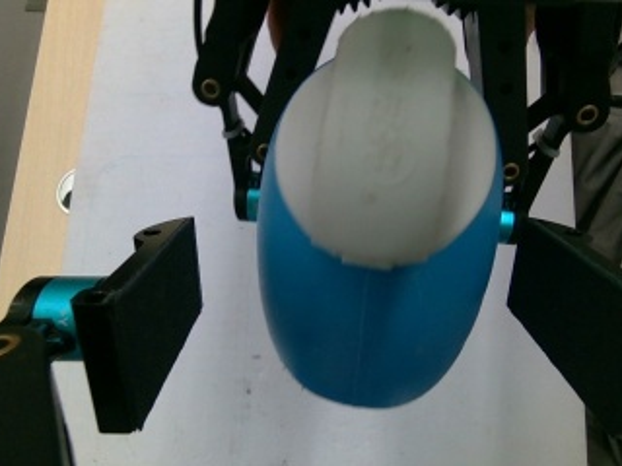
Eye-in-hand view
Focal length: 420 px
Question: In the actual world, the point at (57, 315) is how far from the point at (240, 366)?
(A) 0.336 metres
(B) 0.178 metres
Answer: A

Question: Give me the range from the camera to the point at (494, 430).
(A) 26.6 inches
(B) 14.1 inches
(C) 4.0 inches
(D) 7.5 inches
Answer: B

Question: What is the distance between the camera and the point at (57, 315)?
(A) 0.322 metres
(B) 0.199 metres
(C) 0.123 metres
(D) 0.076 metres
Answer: D

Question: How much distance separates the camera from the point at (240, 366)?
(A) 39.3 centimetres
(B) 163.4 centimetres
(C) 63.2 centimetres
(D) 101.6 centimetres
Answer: A

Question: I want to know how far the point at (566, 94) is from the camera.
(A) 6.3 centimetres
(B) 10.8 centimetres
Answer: B

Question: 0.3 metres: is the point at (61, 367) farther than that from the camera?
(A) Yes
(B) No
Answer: A

